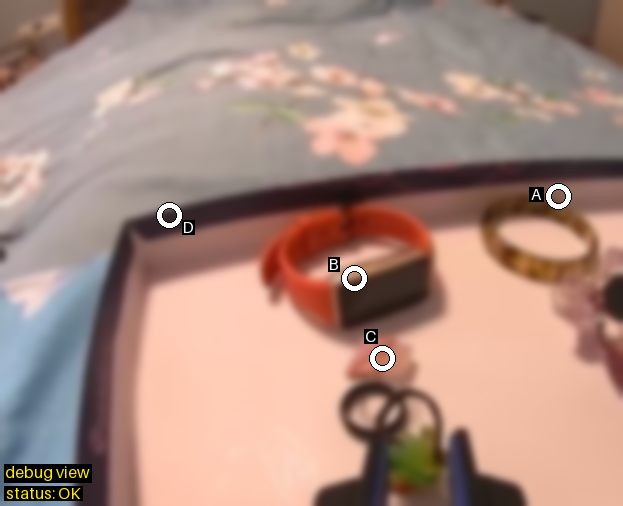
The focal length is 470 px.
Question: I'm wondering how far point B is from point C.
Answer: 3.1 centimetres

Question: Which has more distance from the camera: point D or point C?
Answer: Point D

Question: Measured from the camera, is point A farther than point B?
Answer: Yes

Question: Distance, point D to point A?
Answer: 20.6 centimetres

